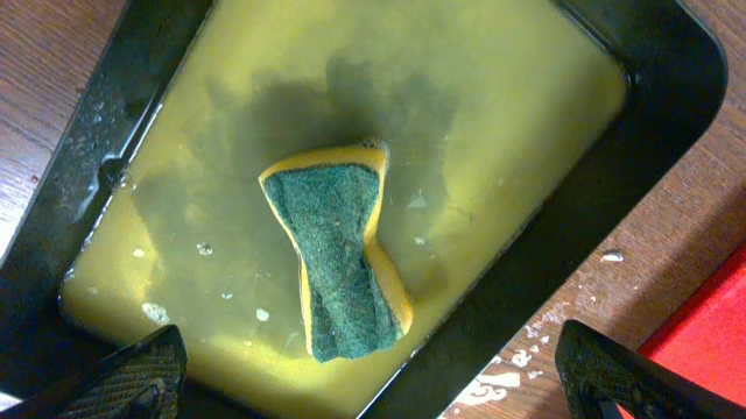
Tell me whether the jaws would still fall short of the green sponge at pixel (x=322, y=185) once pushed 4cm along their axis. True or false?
true
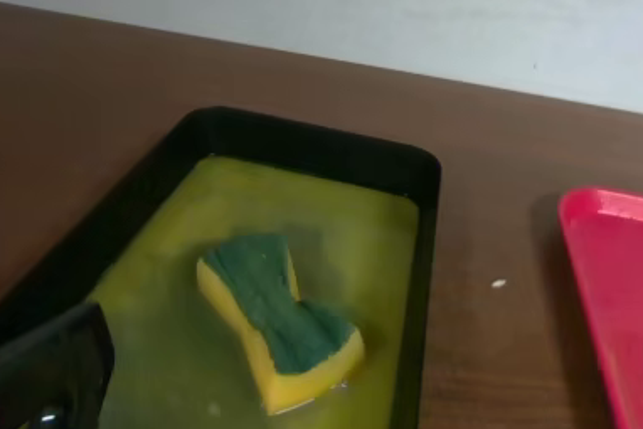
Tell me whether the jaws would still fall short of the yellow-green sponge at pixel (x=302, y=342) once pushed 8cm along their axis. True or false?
true
